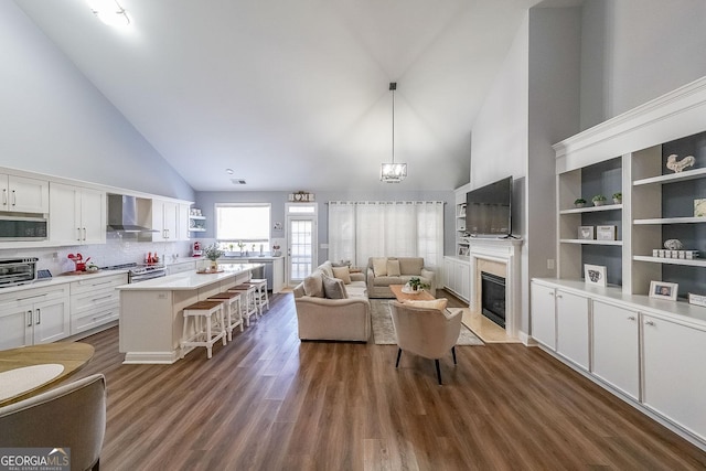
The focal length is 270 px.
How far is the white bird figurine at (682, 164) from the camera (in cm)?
242.9
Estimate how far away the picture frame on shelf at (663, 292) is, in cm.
252.9
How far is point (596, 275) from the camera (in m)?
3.19
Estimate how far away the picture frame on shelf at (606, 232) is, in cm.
311.9
